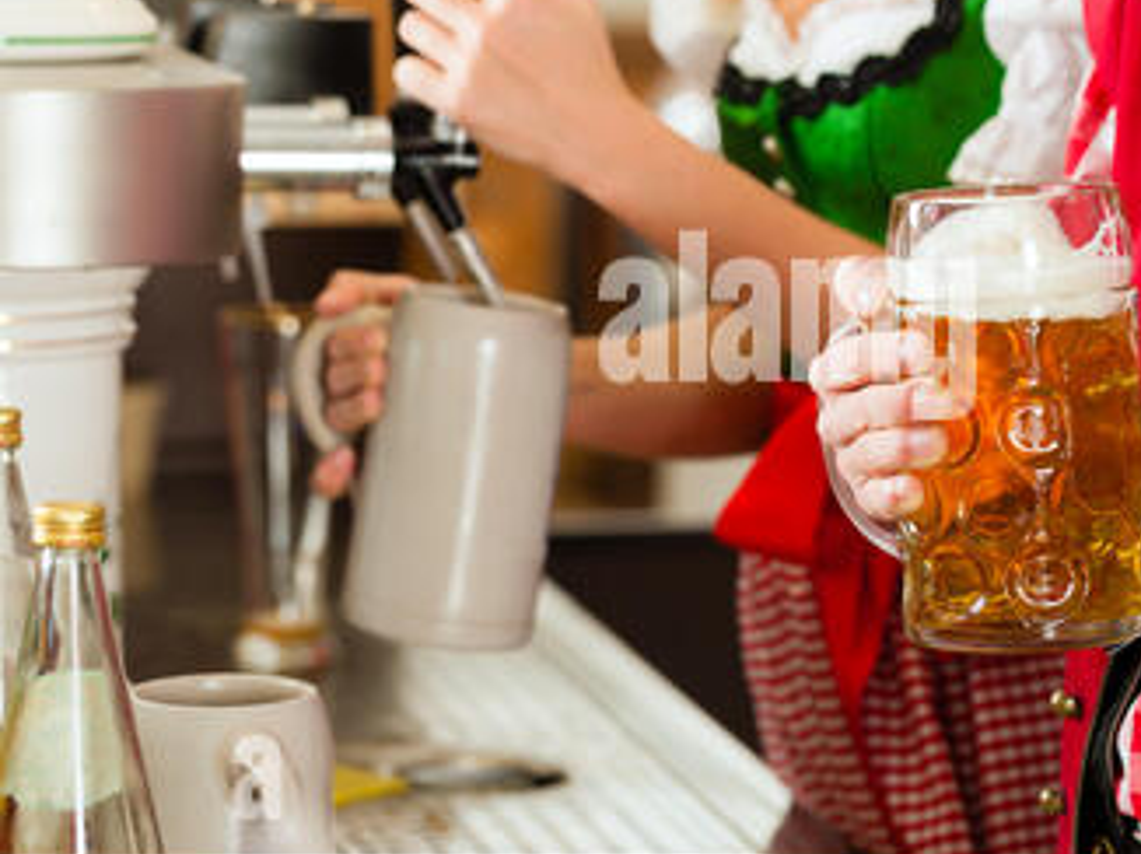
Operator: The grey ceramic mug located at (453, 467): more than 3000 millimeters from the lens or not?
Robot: no
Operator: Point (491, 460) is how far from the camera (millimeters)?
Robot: 1938 millimeters
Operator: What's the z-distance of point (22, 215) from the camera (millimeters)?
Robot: 1612 millimeters
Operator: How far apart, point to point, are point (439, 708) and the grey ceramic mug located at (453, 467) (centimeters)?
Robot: 53.3 centimeters
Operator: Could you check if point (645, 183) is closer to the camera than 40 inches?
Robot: no
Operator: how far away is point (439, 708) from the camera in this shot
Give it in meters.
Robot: 2.444 meters
